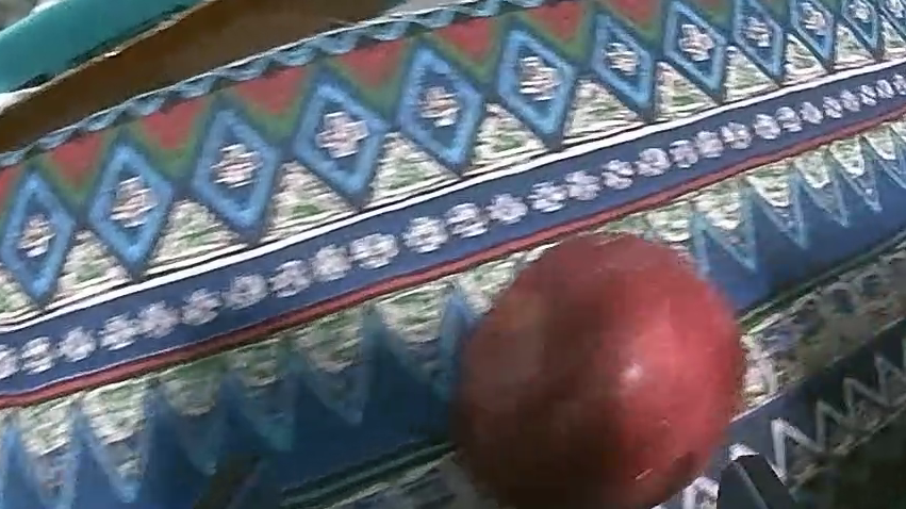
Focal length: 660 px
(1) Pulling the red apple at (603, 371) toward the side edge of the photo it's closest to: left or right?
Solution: right
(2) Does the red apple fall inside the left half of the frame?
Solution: no
